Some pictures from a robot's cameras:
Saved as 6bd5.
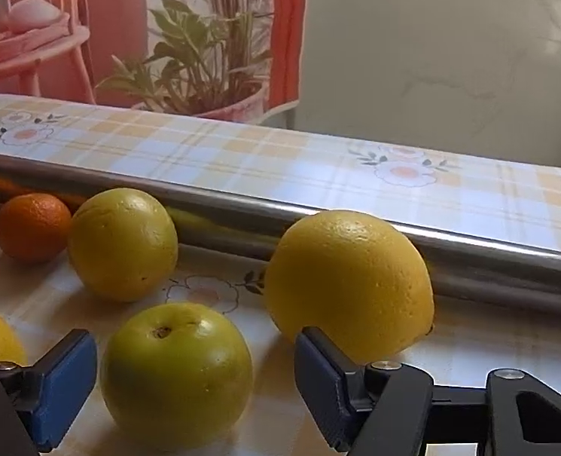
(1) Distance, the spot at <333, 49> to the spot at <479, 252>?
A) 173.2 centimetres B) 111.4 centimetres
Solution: B
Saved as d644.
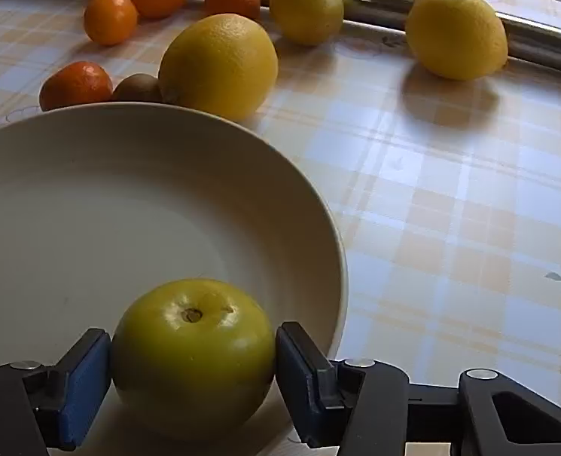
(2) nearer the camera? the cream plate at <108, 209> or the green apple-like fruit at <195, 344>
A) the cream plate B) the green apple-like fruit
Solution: B
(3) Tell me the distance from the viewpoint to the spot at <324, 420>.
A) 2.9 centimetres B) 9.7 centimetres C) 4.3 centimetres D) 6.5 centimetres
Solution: B
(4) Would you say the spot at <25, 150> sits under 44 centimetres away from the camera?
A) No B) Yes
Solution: B
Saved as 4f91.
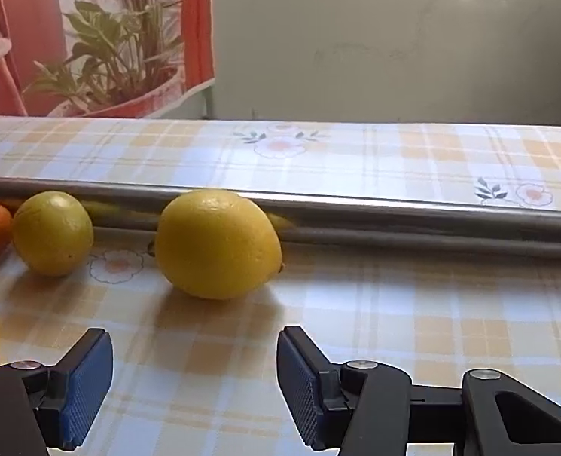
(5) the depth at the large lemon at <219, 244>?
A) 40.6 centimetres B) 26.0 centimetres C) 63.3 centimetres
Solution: B
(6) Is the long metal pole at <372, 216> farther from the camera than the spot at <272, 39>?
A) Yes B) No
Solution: B
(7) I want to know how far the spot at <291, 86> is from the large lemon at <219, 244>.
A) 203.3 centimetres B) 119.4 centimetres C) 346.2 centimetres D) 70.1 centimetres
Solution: B
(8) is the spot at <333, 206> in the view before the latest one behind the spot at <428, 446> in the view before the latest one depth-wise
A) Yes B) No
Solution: A
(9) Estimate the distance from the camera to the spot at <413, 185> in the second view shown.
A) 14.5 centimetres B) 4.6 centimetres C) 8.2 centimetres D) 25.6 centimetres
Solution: D
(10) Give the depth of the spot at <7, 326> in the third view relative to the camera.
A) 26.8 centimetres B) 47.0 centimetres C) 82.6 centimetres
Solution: A
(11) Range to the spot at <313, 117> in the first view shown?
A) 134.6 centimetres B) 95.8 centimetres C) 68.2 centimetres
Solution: A
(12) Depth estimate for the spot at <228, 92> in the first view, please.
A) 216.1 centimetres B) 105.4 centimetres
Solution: B
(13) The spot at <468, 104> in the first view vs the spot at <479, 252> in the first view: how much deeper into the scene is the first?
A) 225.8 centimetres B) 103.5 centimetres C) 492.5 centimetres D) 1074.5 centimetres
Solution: B
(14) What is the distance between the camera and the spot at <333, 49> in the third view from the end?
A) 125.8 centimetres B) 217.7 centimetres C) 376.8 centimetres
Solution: A
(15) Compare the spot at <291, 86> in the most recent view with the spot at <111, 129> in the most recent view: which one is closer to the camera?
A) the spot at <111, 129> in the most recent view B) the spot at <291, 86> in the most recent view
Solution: A
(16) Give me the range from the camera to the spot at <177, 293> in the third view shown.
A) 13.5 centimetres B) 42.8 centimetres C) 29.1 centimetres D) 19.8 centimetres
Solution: C
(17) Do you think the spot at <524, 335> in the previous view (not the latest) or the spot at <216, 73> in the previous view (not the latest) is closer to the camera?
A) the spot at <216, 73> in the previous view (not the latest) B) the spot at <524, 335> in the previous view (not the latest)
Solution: B
